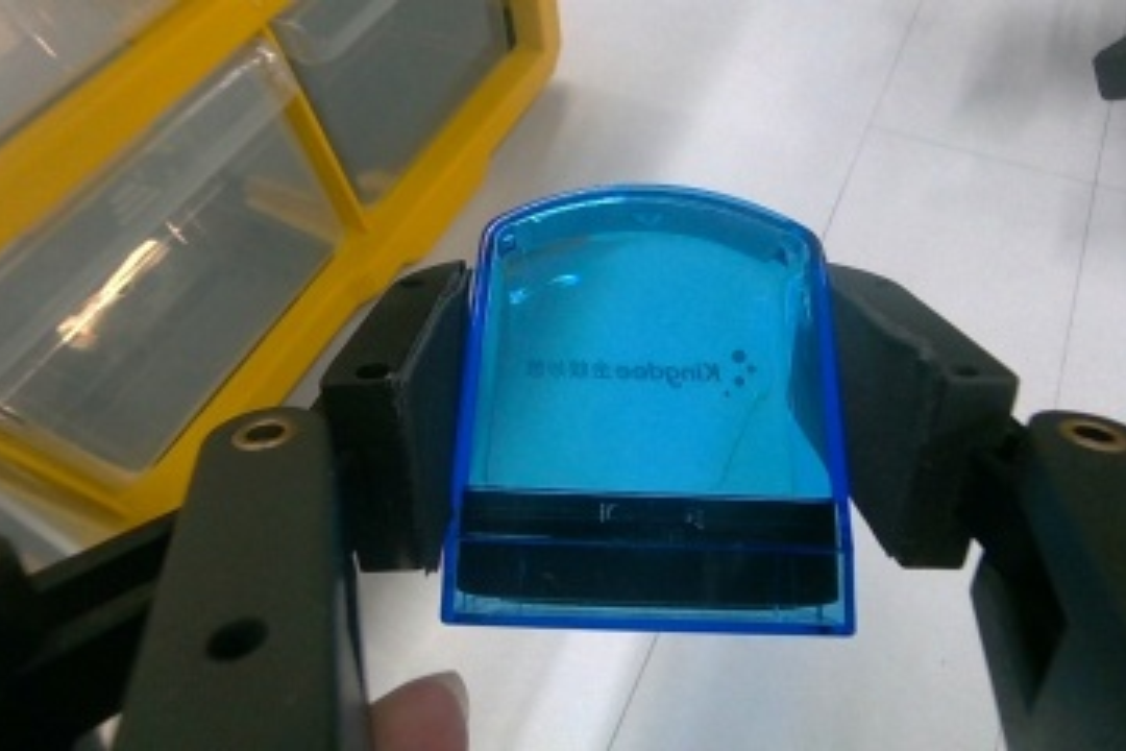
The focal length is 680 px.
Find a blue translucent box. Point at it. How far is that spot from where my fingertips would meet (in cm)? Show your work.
Where the fingertips would meet: at (624, 346), depth ≈ 10.8 cm
Blue translucent box: at (652, 499), depth ≈ 9.0 cm
Forward = object depth - fingertip depth = 9.0 - 10.8 = -1.8 cm
Right of the fingertips ≈ 0.3 cm
Down from the fingertips ≈ 2.1 cm
Distance = √(forward² + right² + down²) = √((-1.8)² + 0.3² + 2.1²) = 2.8 cm
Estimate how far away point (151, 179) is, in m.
0.168
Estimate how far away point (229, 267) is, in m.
0.210
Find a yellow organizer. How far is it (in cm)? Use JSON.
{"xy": [182, 211], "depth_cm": 18.6}
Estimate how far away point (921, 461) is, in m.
0.082
